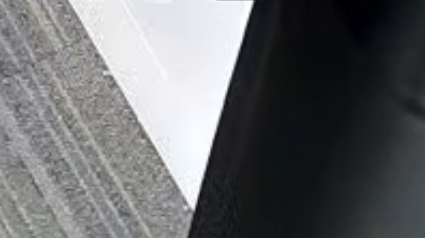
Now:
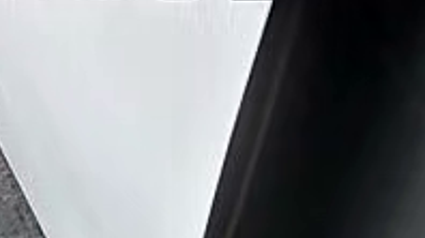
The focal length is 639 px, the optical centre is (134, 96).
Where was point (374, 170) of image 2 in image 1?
on the gripper
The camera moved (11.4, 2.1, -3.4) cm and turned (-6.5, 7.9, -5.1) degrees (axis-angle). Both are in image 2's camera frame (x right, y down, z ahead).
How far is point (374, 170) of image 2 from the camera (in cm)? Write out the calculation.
Match in image 1: it moves with the camera, so can't triangulate
Depth by eye ≈ 4.6 cm
